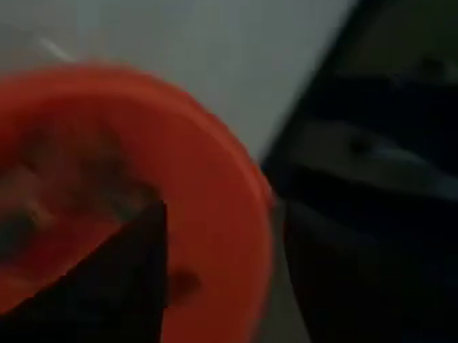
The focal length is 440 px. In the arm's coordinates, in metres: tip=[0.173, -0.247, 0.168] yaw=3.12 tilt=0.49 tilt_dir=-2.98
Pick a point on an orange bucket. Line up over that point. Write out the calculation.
Orange bucket: at (222, 220)
Going straight down, the gripper lands at: (76, 114)
Offset right in the picture ≈ 0.034 m
Offset up in the picture ≈ -0.031 m
Picture right, in the arm's axes = (cos(yaw), sin(yaw)) = (cos(3.12), sin(3.12)) = (-1.000, 0.022)
Picture up, in the arm's axes = (-sin(yaw), cos(yaw)) = (-0.022, -1.000)
Move = offset right × picture right + offset up × picture up = 0.034 × (-1.000, 0.022) + (-0.031) × (-0.022, -1.000) = (-0.033, 0.032) m
New position = tip + move = (0.173, -0.247) + (-0.033, 0.032) = (0.140, -0.215) m
Distance to move = √((-0.033)² + 0.032²) = 0.046 m
Lined up before moving (within 0.02 m)? 0.046 ≥ 0.02, so no
